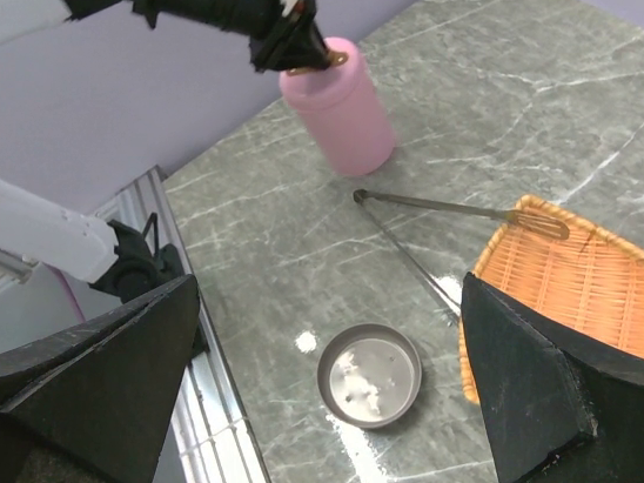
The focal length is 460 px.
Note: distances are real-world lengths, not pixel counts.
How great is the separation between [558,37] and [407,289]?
0.434 metres

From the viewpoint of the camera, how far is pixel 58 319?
0.765m

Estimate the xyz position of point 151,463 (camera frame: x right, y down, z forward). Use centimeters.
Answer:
(-4.2, 5.5, 11.8)

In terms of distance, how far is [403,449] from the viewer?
1.526ft

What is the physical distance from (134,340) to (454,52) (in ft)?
2.363

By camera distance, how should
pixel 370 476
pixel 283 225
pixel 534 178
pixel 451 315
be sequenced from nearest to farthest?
pixel 370 476 → pixel 451 315 → pixel 534 178 → pixel 283 225

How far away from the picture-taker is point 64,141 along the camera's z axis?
0.755 meters

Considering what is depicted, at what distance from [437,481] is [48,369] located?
1.456 feet

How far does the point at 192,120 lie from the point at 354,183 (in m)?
0.345

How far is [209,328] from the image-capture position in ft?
2.077

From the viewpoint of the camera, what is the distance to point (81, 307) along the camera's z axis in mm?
761

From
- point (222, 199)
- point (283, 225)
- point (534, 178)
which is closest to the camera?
point (534, 178)

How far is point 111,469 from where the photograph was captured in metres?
0.098

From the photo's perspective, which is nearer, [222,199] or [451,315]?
[451,315]

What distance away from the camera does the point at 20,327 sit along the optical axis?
793 mm

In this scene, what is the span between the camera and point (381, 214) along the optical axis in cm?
61.2

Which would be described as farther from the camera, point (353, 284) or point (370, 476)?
point (353, 284)

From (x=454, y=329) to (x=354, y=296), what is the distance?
12.8cm

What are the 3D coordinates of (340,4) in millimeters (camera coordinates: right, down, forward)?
(32, -408, 780)

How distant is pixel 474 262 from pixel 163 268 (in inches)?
17.34

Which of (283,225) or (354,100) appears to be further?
(283,225)

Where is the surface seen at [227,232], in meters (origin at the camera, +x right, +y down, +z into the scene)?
(-0.143, -0.015, 0.710)

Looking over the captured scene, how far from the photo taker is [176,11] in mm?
411
